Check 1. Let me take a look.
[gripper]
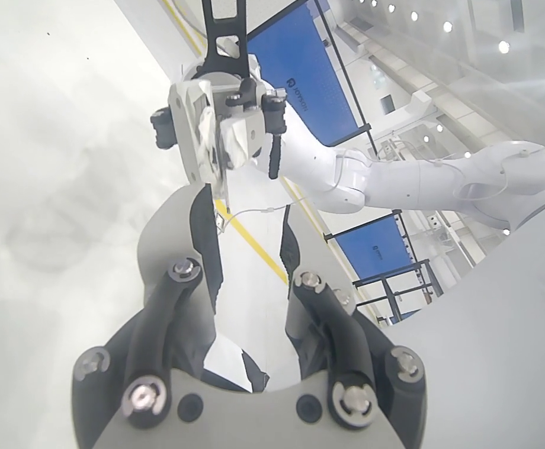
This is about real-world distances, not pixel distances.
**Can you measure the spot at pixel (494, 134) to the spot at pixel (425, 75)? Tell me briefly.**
Estimated: 184.5 centimetres.

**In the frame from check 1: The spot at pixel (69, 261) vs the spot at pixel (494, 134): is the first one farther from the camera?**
No.

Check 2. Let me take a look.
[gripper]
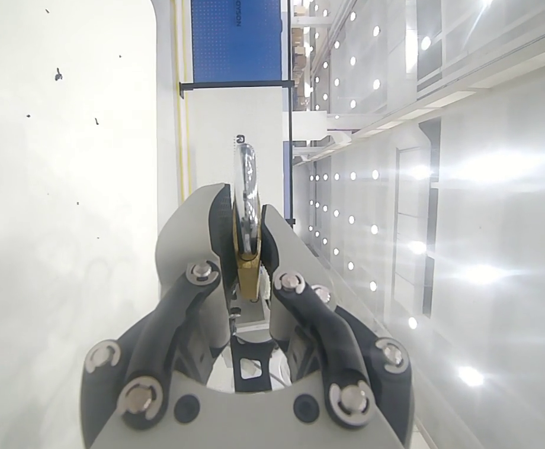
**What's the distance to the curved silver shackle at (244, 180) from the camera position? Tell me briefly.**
Close to 10.7 centimetres.

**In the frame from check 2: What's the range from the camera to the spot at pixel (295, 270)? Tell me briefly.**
Close to 9.8 centimetres.

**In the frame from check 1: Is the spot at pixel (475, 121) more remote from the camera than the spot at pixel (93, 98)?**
Yes.

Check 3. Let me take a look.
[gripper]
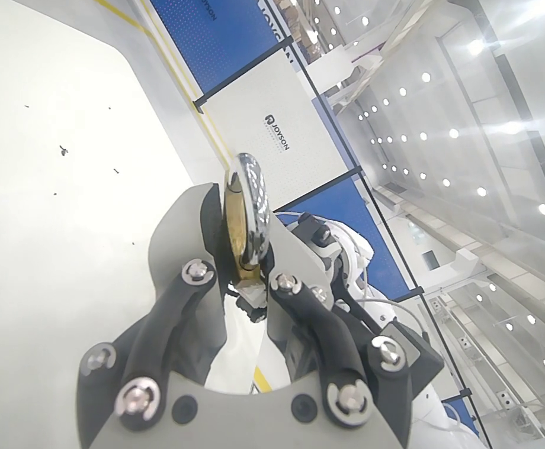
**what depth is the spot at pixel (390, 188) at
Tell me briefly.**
Around 687.9 centimetres.

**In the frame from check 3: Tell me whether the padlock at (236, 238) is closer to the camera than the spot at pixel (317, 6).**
Yes.

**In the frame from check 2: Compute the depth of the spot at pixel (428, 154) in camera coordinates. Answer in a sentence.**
It's 464.9 centimetres away.

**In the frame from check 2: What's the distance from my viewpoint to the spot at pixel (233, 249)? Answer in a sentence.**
That's 11.4 centimetres.

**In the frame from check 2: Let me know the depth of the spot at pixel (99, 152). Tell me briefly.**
Maybe 31.2 centimetres.

